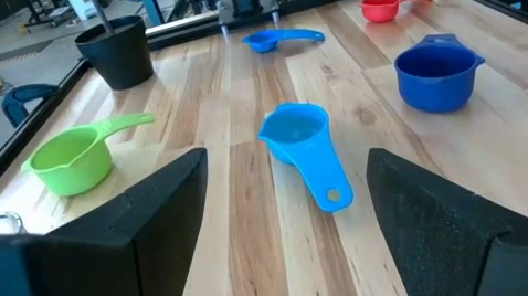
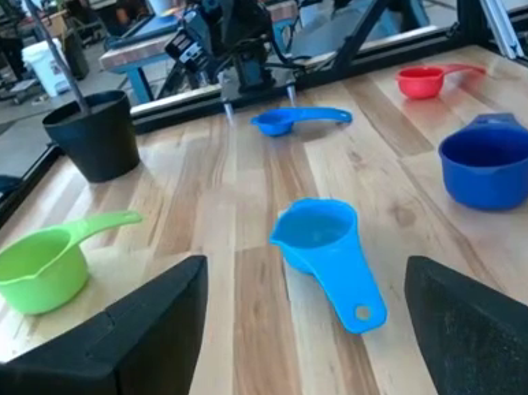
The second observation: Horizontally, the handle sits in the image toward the left.
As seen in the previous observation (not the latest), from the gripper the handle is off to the left.
